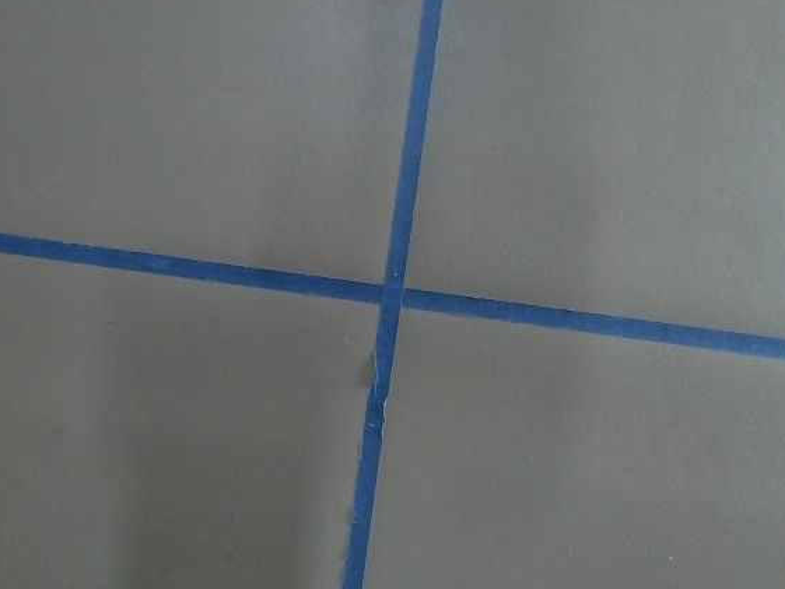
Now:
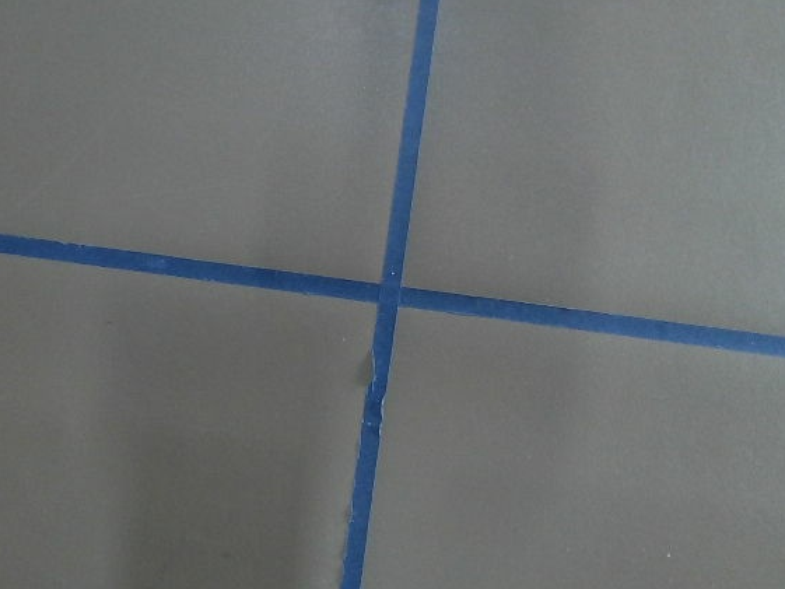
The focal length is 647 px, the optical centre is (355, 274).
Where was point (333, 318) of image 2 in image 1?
[336, 319]
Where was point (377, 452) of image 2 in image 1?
[379, 453]
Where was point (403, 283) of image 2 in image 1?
[406, 284]
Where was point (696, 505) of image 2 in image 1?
[698, 508]
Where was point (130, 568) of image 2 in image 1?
[132, 569]
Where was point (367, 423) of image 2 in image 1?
[369, 424]
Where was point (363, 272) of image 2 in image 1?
[365, 273]
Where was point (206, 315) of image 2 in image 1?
[208, 316]
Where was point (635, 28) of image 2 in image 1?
[639, 30]
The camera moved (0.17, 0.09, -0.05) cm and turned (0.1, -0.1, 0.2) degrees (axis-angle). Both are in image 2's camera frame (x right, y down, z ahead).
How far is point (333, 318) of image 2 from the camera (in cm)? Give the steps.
In image 1: (336, 319)
Lens distortion: small
Corrected for the turn = (336, 319) rotated by (-0.1, 0.1, -0.2) degrees = (337, 320)
Parallax in x = 337 − 333 = 4 px, too small to triangulate
Depth ≈ 33.1 cm
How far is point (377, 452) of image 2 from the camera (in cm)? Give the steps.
In image 1: (379, 453)
Lens distortion: small
Corrected for the turn = (379, 453) rotated by (-0.1, 0.1, -0.2) degrees = (381, 454)
Parallax in x = 381 − 377 = 4 px, too small to triangulate
Depth ≈ 32.5 cm
